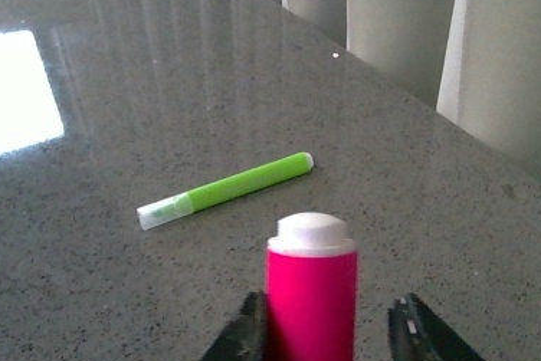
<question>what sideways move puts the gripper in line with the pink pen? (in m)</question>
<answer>left by 0.002 m</answer>
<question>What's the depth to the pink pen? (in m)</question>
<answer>0.089 m</answer>
